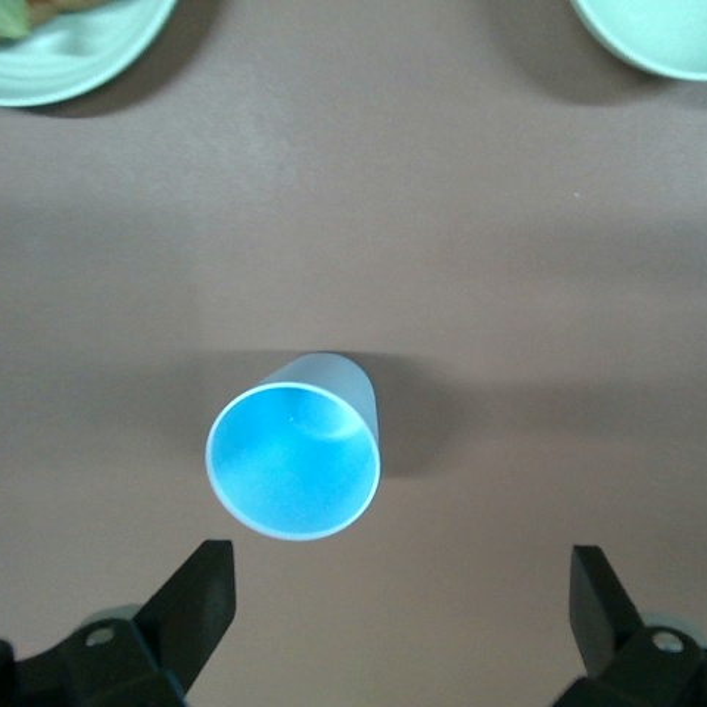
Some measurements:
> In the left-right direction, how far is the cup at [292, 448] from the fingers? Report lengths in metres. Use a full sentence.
I need to move sideways to line up with the cup at [292, 448], and the move is 0.073m to the left.
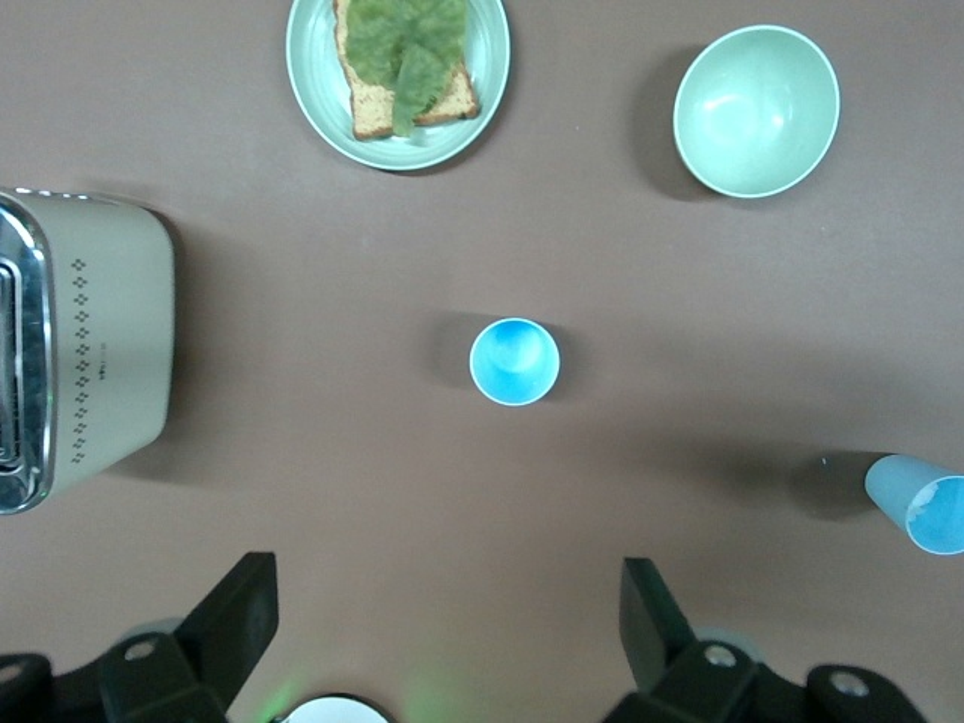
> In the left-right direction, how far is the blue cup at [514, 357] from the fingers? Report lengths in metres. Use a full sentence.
I need to move sideways to line up with the blue cup at [514, 357], and the move is 0.037m to the right.
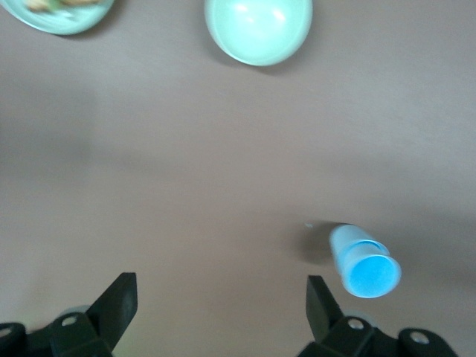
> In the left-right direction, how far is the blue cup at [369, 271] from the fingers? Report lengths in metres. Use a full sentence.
I need to move sideways to line up with the blue cup at [369, 271], and the move is 0.201m to the right.
